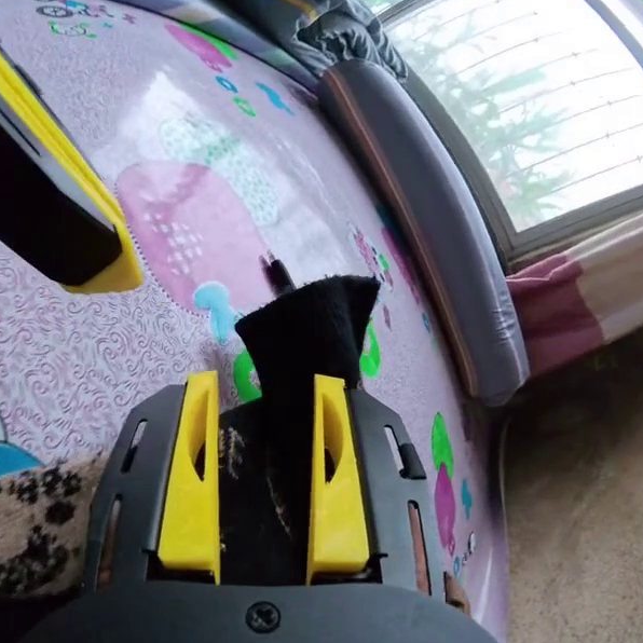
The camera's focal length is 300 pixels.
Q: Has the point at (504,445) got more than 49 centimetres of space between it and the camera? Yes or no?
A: yes
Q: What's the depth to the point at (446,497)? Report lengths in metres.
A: 0.525 metres
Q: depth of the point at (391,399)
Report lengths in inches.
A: 16.9 inches
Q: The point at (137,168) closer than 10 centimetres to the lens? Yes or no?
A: no
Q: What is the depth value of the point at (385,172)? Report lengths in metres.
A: 0.805 metres
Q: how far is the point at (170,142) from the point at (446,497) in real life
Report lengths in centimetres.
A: 71.4 centimetres
